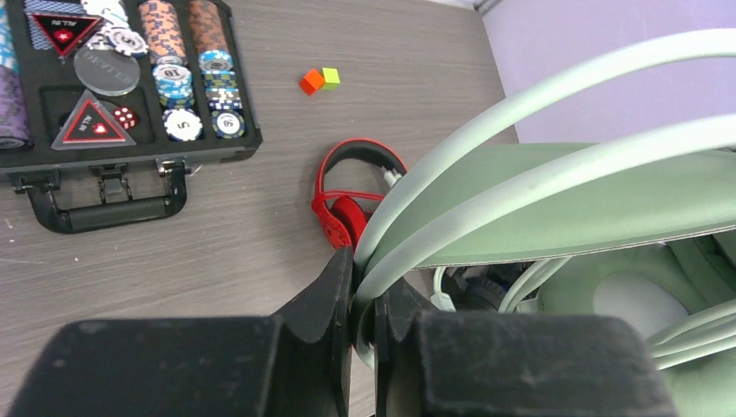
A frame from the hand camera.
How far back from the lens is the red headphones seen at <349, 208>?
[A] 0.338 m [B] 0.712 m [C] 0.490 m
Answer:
[C] 0.490 m
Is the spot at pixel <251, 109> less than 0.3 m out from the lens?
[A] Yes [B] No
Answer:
[B] No
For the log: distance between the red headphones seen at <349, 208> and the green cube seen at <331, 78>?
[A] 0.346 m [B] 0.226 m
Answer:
[B] 0.226 m
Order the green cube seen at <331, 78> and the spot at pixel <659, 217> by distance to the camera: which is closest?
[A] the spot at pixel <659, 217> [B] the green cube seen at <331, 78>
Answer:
[A] the spot at pixel <659, 217>
